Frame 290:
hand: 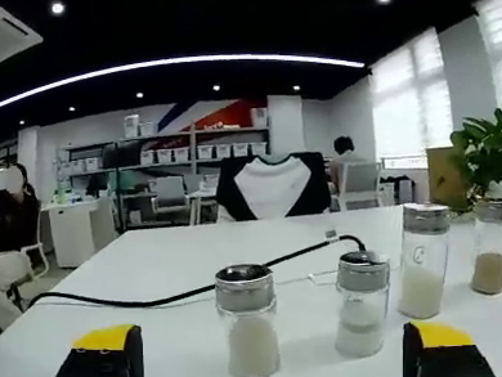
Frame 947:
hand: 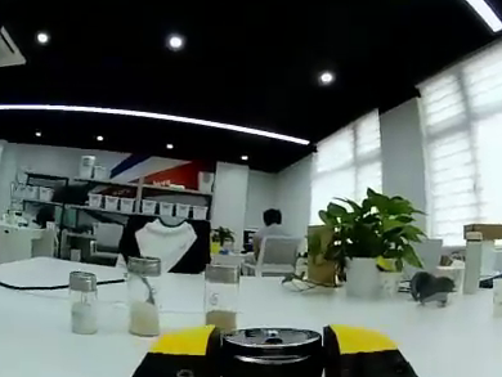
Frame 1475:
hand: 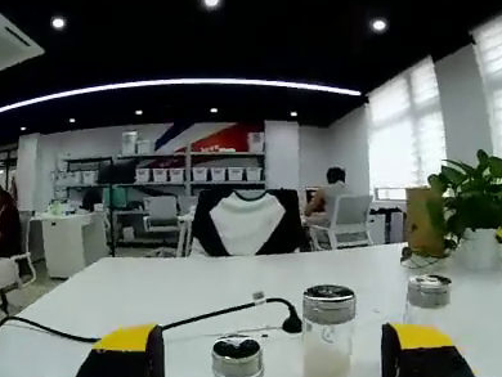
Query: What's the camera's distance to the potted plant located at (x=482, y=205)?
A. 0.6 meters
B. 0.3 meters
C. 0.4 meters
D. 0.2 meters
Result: A
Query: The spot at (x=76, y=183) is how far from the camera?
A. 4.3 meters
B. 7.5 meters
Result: A
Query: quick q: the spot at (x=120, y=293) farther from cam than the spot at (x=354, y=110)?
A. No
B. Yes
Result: A
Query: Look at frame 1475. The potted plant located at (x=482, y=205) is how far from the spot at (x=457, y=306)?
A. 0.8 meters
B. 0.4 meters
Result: B
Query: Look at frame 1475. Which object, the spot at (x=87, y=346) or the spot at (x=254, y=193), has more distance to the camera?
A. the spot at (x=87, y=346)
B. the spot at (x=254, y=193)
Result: B
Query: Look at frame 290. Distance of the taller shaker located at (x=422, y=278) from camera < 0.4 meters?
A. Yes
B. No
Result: A
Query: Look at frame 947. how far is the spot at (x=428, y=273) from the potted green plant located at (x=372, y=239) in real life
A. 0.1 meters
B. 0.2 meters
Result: B
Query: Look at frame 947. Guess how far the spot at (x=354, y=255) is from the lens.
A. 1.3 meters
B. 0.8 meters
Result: B
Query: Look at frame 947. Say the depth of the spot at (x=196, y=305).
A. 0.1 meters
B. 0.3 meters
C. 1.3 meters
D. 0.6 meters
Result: D
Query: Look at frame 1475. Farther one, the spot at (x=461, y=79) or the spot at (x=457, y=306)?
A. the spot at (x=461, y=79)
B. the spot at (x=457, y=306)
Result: A
